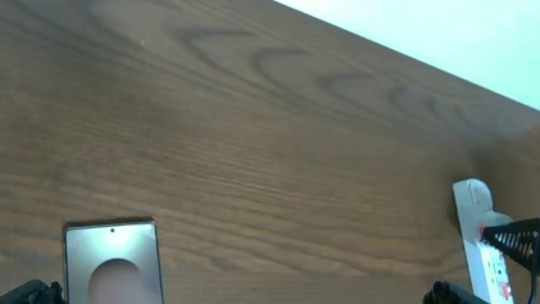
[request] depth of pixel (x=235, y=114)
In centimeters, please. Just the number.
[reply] 46.6
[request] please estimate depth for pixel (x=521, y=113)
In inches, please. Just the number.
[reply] 34.3
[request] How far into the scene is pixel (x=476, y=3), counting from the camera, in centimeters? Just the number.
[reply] 59.3
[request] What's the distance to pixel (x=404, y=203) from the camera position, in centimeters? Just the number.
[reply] 58.0
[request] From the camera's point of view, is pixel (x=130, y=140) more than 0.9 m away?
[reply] No.
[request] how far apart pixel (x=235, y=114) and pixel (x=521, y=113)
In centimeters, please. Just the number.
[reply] 68.0
